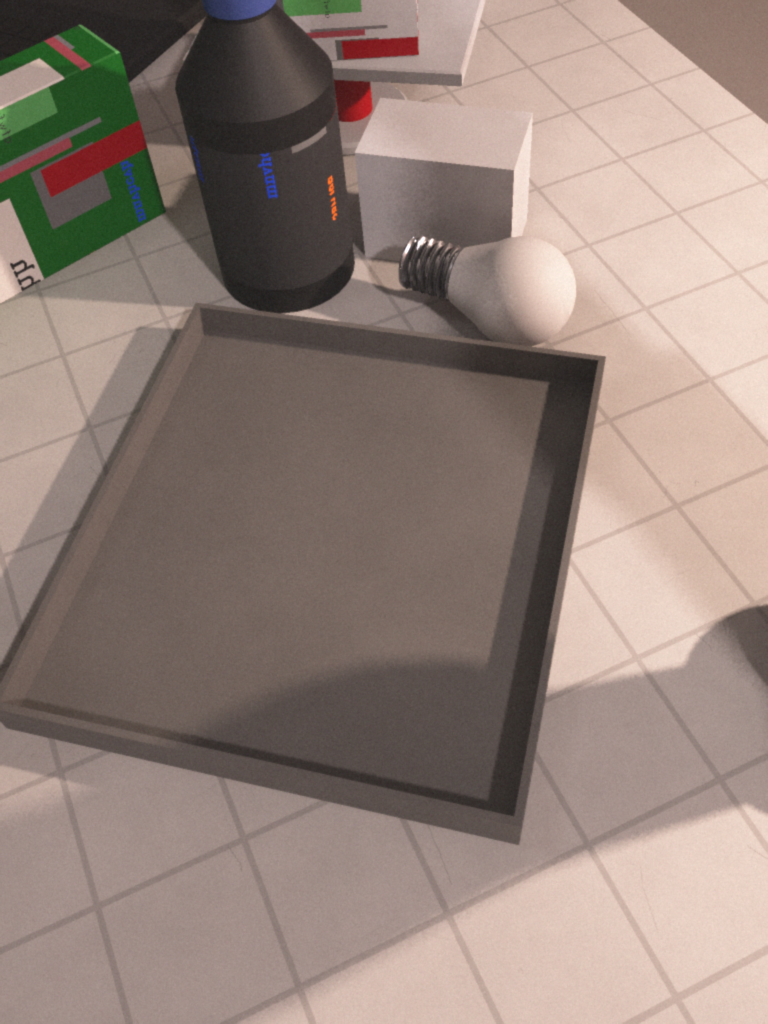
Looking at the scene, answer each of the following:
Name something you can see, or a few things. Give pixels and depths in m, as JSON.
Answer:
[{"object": "tray", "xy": [326, 568], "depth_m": 0.415}]

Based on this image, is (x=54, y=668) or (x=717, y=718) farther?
(x=54, y=668)

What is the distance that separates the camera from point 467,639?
1.284 feet

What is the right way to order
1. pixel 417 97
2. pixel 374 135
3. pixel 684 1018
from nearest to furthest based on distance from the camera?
pixel 684 1018 < pixel 374 135 < pixel 417 97

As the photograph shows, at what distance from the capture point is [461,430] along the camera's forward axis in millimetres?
452

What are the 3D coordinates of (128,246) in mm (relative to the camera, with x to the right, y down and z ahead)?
(-135, -140, 546)

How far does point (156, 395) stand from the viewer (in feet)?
1.503

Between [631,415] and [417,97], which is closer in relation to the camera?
[631,415]

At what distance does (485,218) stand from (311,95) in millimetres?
105

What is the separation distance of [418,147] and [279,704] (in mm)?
264

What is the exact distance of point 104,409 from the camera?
1.569 feet

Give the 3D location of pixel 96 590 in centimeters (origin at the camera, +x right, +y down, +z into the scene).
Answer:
(-11.6, 3.2, 41.6)

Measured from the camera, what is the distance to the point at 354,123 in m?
0.584

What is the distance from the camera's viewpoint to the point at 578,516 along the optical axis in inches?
16.73

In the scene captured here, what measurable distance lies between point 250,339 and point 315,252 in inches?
2.02

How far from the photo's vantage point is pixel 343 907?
13.37 inches

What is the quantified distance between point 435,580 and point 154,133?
1.160 ft

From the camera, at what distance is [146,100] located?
626mm
